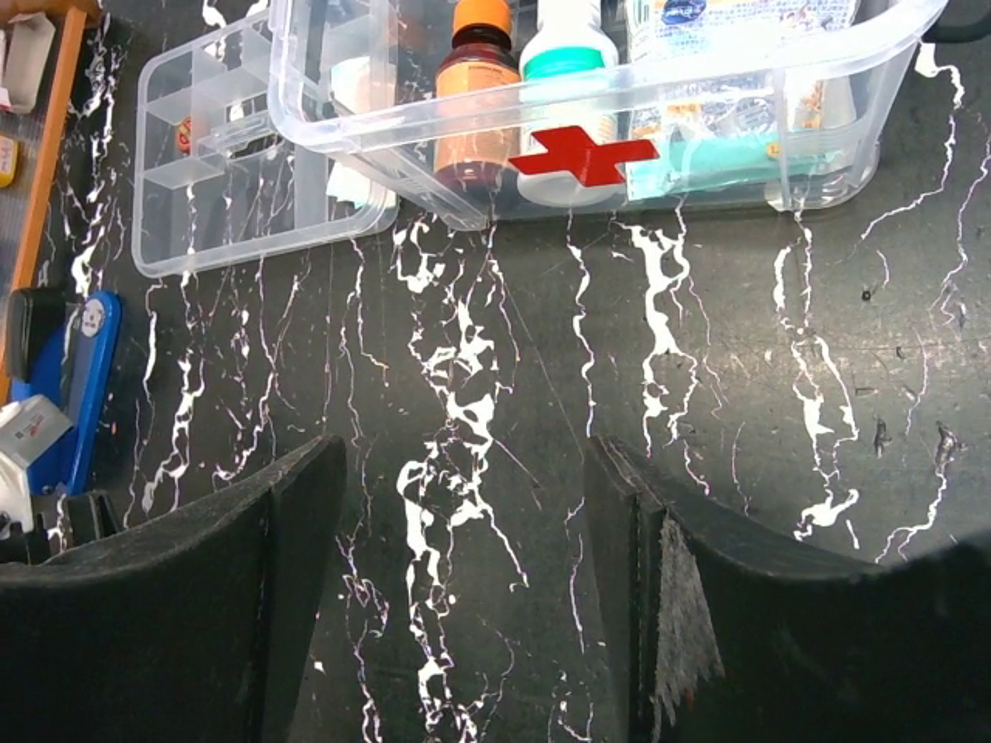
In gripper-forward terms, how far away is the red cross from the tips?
13.1 cm
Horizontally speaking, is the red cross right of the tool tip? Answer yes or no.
Yes
